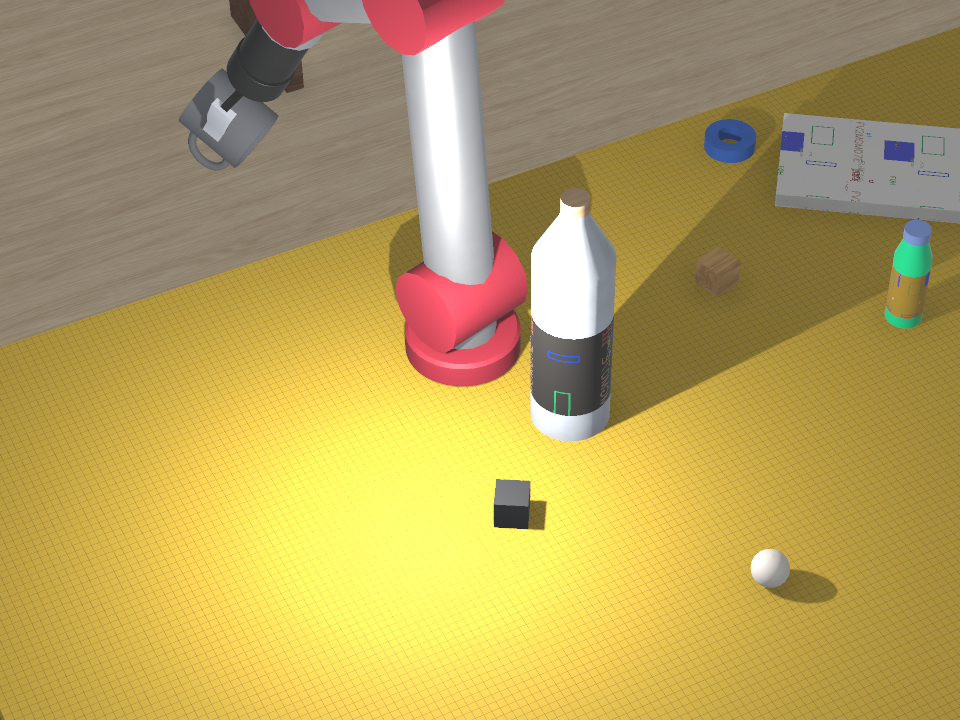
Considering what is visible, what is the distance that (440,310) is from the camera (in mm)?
2390

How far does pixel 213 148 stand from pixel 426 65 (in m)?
0.519

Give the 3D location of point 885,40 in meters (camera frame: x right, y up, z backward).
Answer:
(0.769, 0.606, -4.161)

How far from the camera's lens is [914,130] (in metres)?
2.749

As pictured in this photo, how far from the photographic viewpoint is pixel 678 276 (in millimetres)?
2589

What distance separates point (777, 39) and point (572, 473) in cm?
199.8

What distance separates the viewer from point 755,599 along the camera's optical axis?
2.239 metres

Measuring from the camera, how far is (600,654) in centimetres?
219.1

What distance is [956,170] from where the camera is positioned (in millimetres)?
2693

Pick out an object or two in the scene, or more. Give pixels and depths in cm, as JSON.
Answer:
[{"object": "mug", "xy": [237, 131], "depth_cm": 262.1}, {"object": "bottle", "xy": [910, 276], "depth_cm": 246.6}]

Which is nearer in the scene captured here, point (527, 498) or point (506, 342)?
point (527, 498)

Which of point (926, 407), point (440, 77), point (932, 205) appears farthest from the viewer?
point (932, 205)

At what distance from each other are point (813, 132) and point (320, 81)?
5.041ft

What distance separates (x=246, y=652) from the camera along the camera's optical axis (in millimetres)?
2198

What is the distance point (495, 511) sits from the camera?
2.294m

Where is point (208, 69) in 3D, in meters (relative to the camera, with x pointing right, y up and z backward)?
(-0.509, 0.545, -4.119)

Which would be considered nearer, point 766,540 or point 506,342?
point 766,540

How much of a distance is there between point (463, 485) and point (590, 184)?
524 mm
